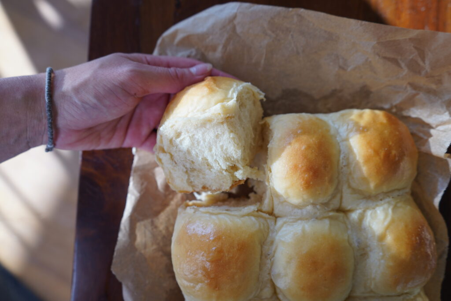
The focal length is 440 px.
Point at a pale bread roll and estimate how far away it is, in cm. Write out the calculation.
Pixel: (210, 135)
Endpoints: (178, 191), (241, 81)
Size in the image = sqrt((241 - 178)^2 + (191 - 81)^2) = 127 px
Physical size: about 8.6 cm
Distance = focal length * physical size / size in the image = 440 * 8.6 / 127 = 29.8 cm
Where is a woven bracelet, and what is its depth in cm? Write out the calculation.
Pixel: (49, 108)
Endpoints: (49, 67), (50, 150)
Size in the image = sqrt((50 - 49)^2 + (150 - 67)^2) = 83 px
Physical size: about 6.1 cm
Distance = focal length * physical size / size in the image = 440 * 6.1 / 83 = 32.3 cm
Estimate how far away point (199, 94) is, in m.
0.297
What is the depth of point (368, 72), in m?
0.332
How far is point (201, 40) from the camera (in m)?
0.347
